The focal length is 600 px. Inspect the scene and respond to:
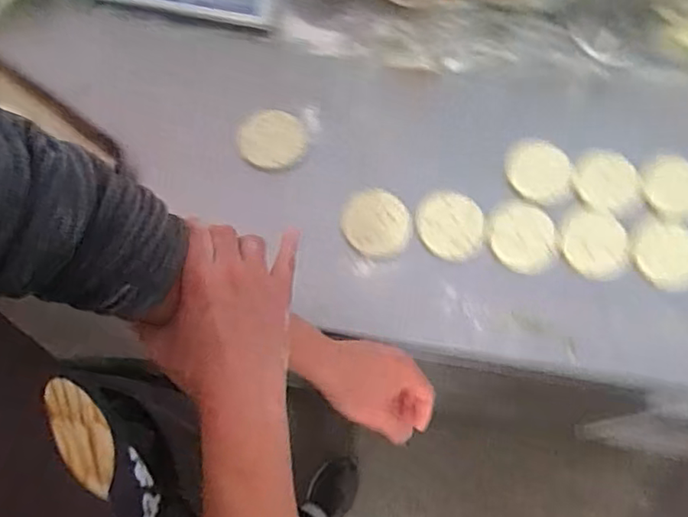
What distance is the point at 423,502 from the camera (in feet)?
5.214

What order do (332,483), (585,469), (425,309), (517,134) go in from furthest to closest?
(585,469) → (332,483) → (517,134) → (425,309)

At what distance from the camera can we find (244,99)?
925 millimetres

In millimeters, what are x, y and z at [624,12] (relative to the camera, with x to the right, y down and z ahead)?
(437, -382, 939)

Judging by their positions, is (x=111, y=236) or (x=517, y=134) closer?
(x=111, y=236)

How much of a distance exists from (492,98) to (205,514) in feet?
2.452

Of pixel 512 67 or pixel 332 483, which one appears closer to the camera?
pixel 512 67

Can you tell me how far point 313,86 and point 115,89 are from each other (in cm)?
30.6

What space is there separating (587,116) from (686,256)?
0.254 m

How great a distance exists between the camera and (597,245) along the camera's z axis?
0.842 metres

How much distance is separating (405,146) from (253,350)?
0.549m

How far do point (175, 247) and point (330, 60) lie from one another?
58.3 centimetres

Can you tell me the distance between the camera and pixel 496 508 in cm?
157.9

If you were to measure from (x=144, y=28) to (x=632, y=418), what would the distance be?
1.095m

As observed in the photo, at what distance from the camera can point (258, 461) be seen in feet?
1.343

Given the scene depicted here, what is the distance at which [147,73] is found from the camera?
93.7cm

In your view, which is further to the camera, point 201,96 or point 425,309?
point 201,96

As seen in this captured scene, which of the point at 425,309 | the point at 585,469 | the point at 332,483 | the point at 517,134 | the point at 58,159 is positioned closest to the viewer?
the point at 58,159

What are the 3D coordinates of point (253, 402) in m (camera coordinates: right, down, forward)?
(-0.064, 0.102, 0.428)

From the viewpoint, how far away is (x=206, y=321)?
0.438 meters

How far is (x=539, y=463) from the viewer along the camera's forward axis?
1599 millimetres

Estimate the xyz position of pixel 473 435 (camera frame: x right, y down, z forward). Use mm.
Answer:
(351, 480, 1636)

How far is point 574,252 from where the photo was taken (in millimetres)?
846
